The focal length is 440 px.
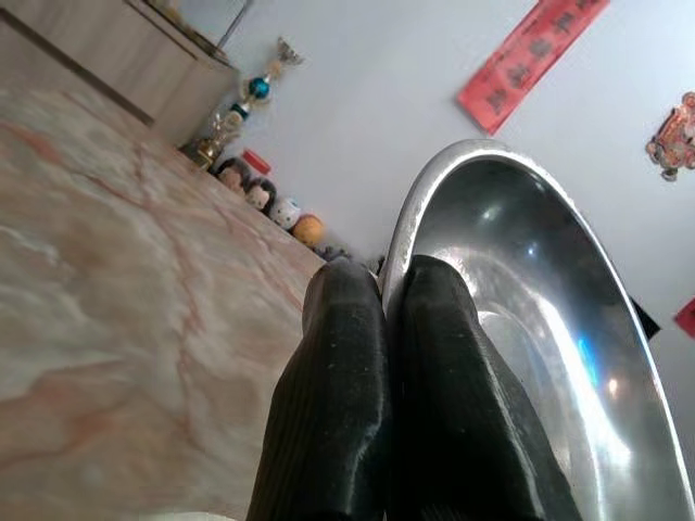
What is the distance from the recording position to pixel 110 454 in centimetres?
24.7

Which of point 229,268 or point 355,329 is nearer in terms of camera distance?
point 355,329

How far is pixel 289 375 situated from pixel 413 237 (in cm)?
4.5

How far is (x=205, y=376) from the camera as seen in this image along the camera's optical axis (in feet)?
1.171

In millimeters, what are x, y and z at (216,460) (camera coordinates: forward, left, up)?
(296, 92, -137)

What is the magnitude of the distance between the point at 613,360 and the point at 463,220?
0.109 metres

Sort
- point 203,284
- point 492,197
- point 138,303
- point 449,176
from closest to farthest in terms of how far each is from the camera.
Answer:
point 449,176
point 492,197
point 138,303
point 203,284

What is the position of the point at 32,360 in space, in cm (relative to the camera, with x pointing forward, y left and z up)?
(25.8, 19.0, -6.0)

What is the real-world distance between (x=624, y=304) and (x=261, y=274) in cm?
49.4

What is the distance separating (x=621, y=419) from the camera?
197mm

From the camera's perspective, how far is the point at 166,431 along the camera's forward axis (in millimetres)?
286

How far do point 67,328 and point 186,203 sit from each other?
36.8 cm

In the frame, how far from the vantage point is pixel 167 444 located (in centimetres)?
27.9

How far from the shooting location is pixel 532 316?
0.630 feet

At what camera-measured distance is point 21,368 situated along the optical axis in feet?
0.821

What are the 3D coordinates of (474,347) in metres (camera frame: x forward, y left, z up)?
(0.066, -0.019, -0.013)

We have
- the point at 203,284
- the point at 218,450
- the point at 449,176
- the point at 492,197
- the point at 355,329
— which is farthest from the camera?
the point at 203,284

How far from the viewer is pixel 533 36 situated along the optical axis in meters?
1.486

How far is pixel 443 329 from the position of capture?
0.231 feet

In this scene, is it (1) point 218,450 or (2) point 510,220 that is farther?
(1) point 218,450

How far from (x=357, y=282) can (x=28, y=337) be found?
0.279 metres

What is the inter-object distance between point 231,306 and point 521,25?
4.848ft

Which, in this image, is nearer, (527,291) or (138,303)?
(527,291)
